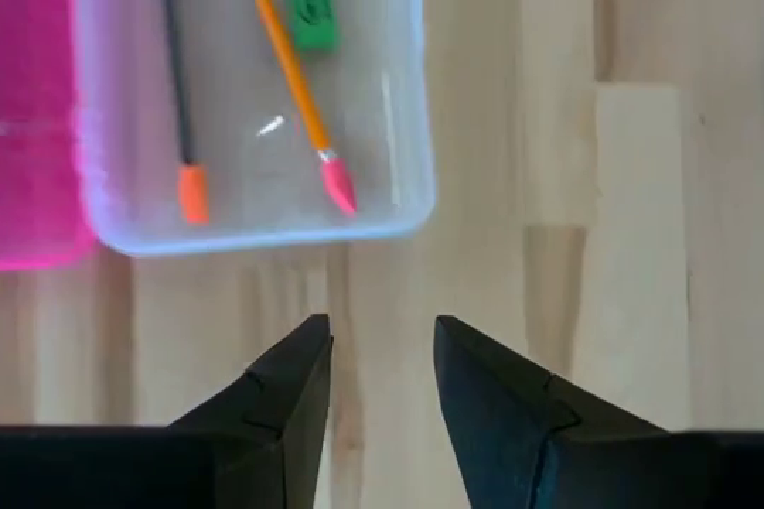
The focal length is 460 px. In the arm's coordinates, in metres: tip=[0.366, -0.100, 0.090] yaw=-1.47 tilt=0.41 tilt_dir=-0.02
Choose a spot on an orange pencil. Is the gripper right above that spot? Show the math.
Orange pencil: at (300, 96)
Going straight down, the gripper lands at: (360, 313)
Error right in the picture ≈ -0.027 m
Error up in the picture ≈ 0.096 m
Picture right, in the arm's axes = (cos(yaw), sin(yaw)) = (cos(-1.47), sin(-1.47)) = (0.101, -0.995)
Picture up, in the arm's axes = (-sin(yaw), cos(yaw)) = (0.995, 0.101)
Move = error right × picture right + error up × picture up = -0.027 × (0.101, -0.995) + 0.096 × (0.995, 0.101) = (0.093, 0.037) m
Goal = tip + move = (0.366, -0.100) + (0.093, 0.037) = (0.459, -0.063) m
Length of the move = √(0.093² + 0.037²) = 0.100 m
Lined up (within 0.02 m)? 0.100 ≥ 0.02, so no
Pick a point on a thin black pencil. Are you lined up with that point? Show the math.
Thin black pencil: at (180, 115)
Going straight down, the gripper lands at: (360, 313)
Error right in the picture ≈ -0.081 m
Error up in the picture ≈ 0.089 m
Picture right, in the arm's axes = (cos(yaw), sin(yaw)) = (cos(-1.47), sin(-1.47)) = (0.101, -0.995)
Picture up, in the arm's axes = (-sin(yaw), cos(yaw)) = (0.995, 0.101)
Move = error right × picture right + error up × picture up = -0.081 × (0.101, -0.995) + 0.089 × (0.995, 0.101) = (0.080, 0.090) m
Goal = tip + move = (0.366, -0.100) + (0.080, 0.090) = (0.446, -0.010) m
Length of the move = √(0.080² + 0.090²) = 0.120 m
Lined up (within 0.02 m)? 0.120 ≥ 0.02, so no
